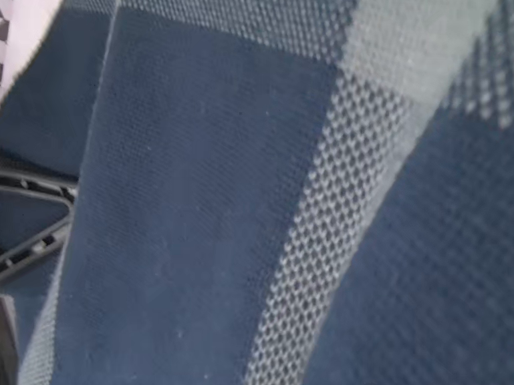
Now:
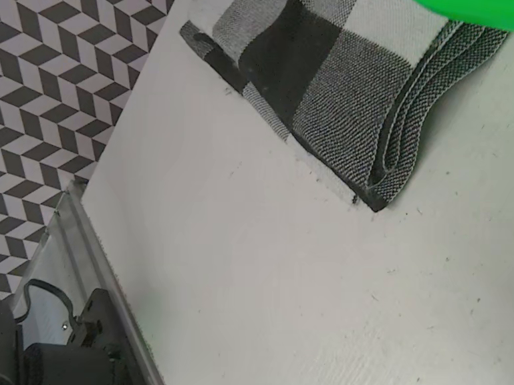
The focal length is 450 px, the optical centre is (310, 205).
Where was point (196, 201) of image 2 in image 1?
hidden
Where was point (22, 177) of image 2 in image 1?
out of view
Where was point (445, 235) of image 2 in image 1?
hidden
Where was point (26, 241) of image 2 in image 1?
out of view
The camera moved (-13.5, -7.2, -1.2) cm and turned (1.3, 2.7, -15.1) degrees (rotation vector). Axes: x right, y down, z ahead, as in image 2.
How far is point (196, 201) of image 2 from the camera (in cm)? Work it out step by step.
Match in image 1: hidden, so can't triangulate
Estimated depth ≈ 36.1 cm
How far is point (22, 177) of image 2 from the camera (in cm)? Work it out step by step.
Match in image 1: out of view, so can't triangulate
Estimated depth ≈ 54.6 cm
